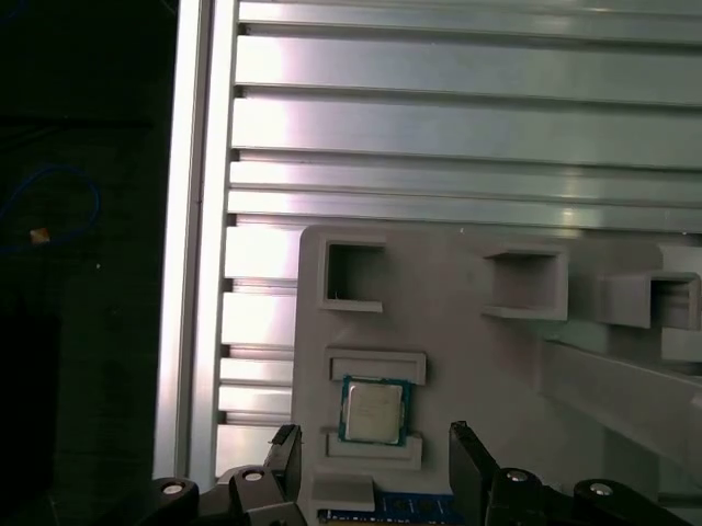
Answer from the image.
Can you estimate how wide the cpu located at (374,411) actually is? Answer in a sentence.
The cpu located at (374,411) measures 3.9 cm across.
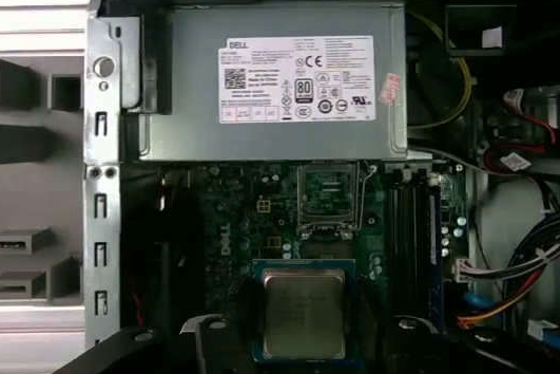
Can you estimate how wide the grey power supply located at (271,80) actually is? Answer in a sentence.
The grey power supply located at (271,80) measures 7.9 cm across.
